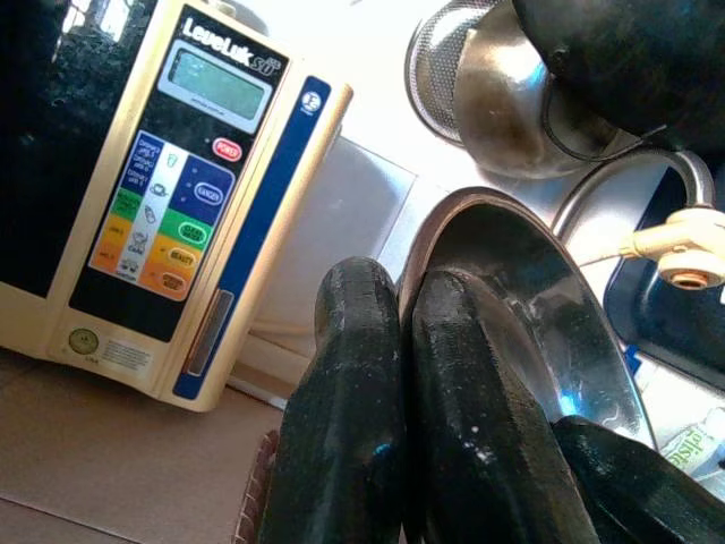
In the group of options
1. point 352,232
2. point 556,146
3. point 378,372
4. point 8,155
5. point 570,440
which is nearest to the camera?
point 378,372

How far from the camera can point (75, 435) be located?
11.81 inches

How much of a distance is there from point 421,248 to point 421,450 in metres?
0.055

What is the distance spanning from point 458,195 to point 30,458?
292mm

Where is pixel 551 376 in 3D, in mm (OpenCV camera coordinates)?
(85, 49, 211)

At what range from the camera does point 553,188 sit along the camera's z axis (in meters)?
0.526

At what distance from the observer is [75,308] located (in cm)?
31.6

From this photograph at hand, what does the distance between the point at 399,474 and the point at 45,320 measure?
0.342 m

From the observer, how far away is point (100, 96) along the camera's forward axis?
0.972 feet

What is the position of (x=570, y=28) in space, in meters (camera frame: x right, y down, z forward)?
(0.146, -0.174, 0.327)

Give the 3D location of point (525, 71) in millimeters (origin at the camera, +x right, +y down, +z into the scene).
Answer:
(137, -173, 395)

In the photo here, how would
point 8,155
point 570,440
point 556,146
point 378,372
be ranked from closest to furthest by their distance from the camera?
point 378,372, point 570,440, point 8,155, point 556,146

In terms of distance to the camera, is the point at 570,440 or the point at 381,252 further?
the point at 381,252

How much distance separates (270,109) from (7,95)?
0.164m

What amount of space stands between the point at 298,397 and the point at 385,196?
455 millimetres

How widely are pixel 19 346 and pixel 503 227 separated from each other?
0.331 m

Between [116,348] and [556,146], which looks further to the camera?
[556,146]

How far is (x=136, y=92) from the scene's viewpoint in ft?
0.979

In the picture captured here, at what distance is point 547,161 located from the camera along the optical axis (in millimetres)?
442

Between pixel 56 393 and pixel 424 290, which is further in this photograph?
pixel 56 393

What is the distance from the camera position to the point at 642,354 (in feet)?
1.904

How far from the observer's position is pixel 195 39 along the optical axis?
0.298m

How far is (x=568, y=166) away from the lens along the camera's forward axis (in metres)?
0.452
